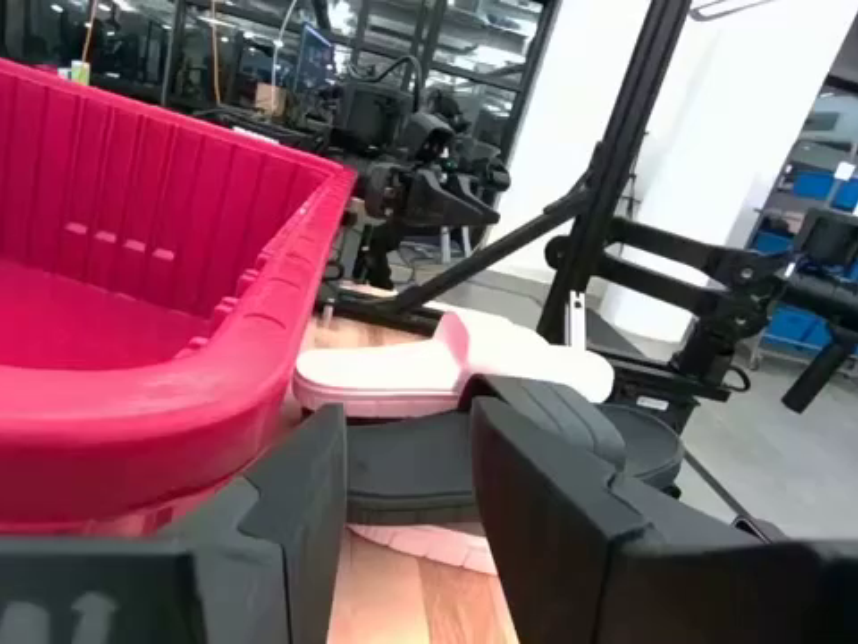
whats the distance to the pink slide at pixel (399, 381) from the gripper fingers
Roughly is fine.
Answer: 339 millimeters.
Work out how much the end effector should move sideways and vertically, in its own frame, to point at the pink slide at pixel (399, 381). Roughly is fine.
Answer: Right by 18 millimeters and down by 136 millimeters.
